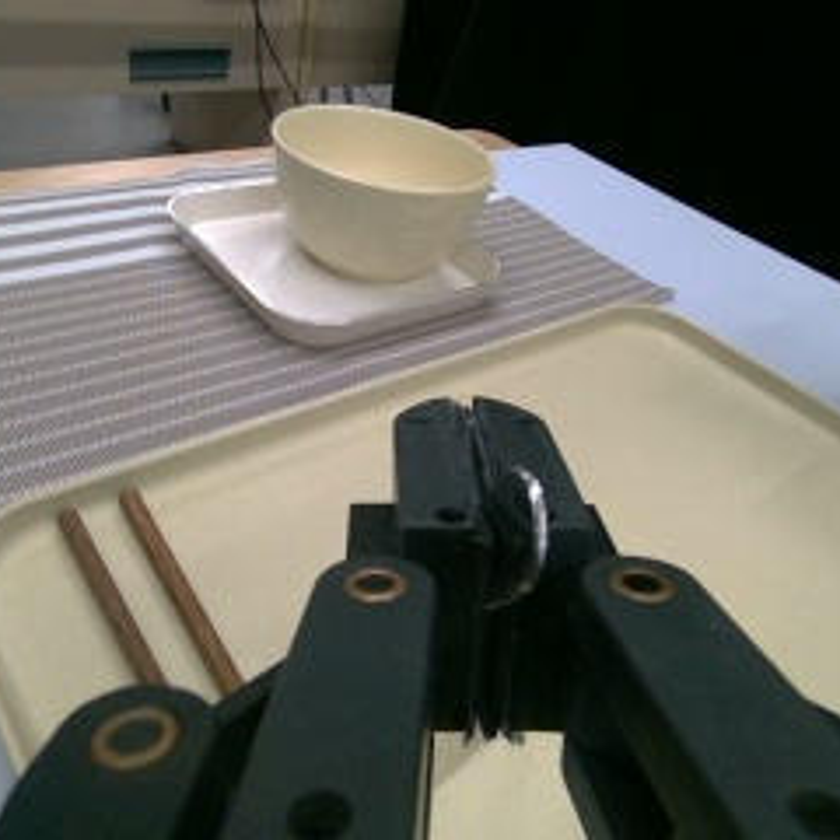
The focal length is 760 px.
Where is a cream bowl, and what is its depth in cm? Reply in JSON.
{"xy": [341, 141], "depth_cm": 44.3}
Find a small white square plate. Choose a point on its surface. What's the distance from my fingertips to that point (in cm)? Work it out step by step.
Where the fingertips would meet: pixel (452, 469), depth ≈ 11.4 cm
Small white square plate: pixel (327, 309), depth ≈ 38.7 cm
Forward = object depth - fingertip depth = 38.7 - 11.4 = 27.3 cm
Right of the fingertips ≈ -4.0 cm
Down from the fingertips ≈ -6.3 cm
Straight-line distance = √(forward² + right² + down²) = √(27.3² + (-4.0)² + (-6.3)²) = 28.3 cm
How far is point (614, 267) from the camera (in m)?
0.50
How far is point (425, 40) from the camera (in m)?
1.44
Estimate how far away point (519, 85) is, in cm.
146.3
